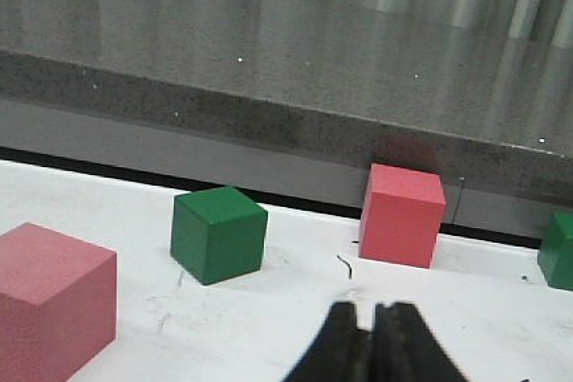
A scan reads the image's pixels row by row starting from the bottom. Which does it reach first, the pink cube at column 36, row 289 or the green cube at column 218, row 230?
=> The pink cube.
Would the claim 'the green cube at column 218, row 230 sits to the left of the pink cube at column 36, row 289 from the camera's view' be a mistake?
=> Yes.
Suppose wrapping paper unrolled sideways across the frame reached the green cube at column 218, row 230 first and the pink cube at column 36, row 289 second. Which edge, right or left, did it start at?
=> Right.
